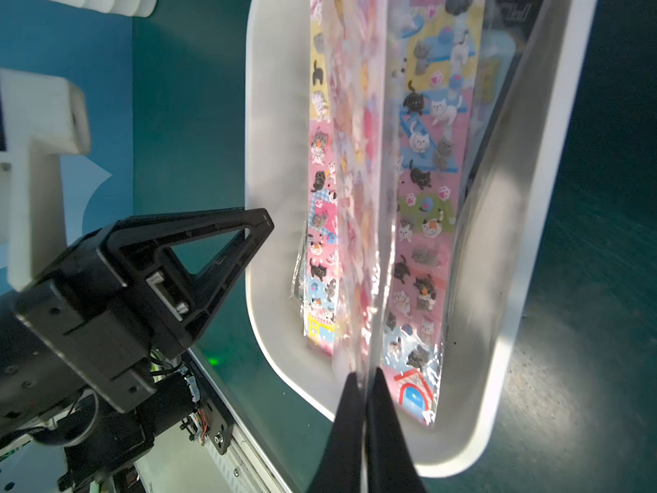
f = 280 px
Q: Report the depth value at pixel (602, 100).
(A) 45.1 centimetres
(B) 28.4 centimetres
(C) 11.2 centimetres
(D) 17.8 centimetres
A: (C)
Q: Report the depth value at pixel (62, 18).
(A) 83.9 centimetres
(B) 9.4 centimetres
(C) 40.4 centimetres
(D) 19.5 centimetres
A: (C)
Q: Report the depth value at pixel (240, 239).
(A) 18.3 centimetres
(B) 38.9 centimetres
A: (A)
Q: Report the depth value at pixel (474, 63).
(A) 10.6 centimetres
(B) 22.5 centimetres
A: (A)
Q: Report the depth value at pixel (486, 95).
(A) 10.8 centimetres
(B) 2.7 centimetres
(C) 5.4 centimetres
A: (A)
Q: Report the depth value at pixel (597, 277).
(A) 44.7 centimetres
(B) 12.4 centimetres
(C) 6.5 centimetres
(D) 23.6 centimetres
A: (B)
